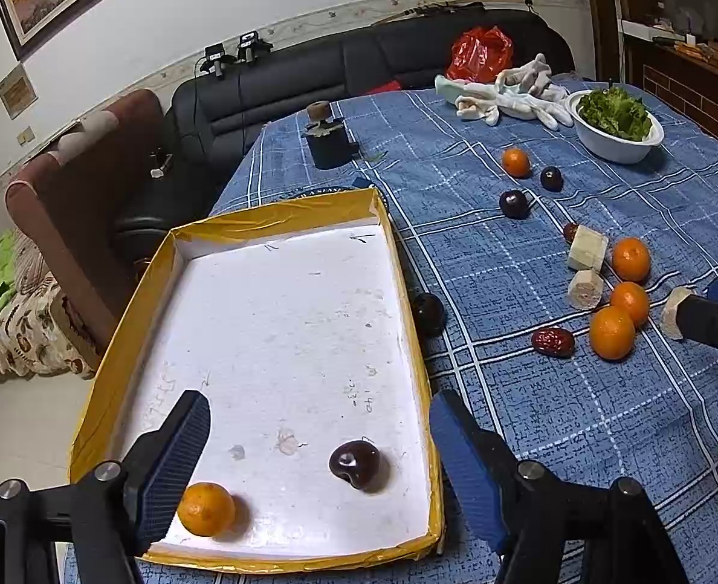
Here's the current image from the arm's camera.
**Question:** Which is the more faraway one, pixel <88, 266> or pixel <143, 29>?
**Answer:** Pixel <143, 29>.

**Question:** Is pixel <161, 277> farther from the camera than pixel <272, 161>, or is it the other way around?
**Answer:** Pixel <272, 161>.

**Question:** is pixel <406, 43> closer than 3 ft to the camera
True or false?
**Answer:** False.

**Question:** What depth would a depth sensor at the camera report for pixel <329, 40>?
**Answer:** 4 ft.

